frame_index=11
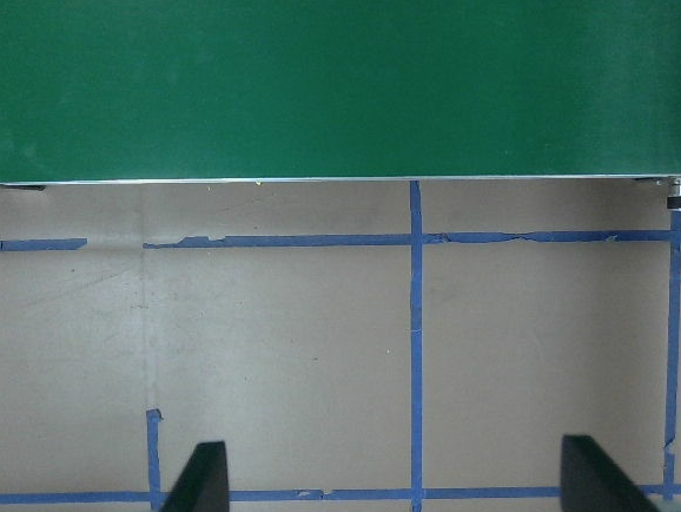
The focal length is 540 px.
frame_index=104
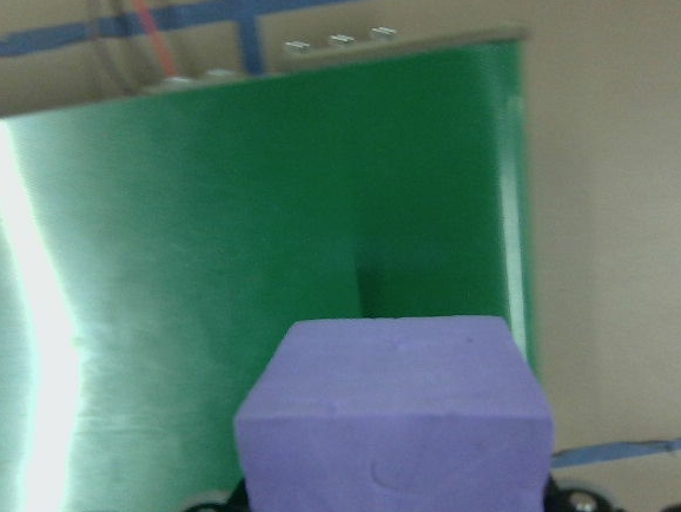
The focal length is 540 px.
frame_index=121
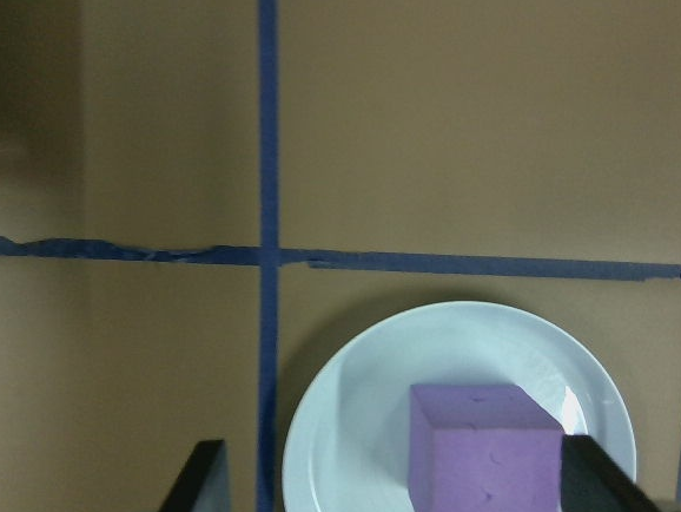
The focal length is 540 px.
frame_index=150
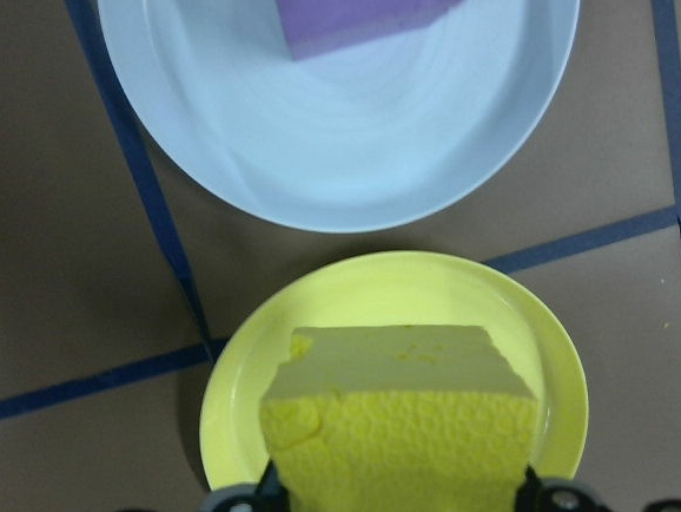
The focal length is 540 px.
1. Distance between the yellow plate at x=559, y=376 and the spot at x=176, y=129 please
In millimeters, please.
217 millimetres
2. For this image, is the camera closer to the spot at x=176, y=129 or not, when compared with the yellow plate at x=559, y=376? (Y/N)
Y
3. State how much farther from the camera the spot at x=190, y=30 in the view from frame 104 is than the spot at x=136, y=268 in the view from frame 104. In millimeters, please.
50 millimetres
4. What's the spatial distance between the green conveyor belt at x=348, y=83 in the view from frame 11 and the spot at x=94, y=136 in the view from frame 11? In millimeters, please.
201 millimetres
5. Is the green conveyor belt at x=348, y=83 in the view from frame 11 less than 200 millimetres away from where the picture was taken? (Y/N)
N
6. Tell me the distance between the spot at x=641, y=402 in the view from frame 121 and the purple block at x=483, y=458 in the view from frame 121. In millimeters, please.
124 millimetres
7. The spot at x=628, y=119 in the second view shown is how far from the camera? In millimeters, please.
244 millimetres
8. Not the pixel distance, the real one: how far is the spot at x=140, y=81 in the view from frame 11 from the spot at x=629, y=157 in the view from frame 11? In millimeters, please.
384 millimetres
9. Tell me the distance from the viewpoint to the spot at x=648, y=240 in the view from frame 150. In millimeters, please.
267 millimetres
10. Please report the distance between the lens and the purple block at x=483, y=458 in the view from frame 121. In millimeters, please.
232 millimetres
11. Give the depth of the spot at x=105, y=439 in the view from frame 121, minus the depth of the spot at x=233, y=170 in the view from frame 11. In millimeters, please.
-128 millimetres
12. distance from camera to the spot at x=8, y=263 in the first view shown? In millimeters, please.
511 millimetres
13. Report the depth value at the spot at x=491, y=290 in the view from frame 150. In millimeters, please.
262 millimetres
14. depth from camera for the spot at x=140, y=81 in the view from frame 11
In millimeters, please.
424 millimetres
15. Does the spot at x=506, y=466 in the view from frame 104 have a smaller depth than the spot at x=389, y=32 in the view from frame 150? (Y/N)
Y
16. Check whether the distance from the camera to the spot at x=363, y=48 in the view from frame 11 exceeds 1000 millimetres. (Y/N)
N
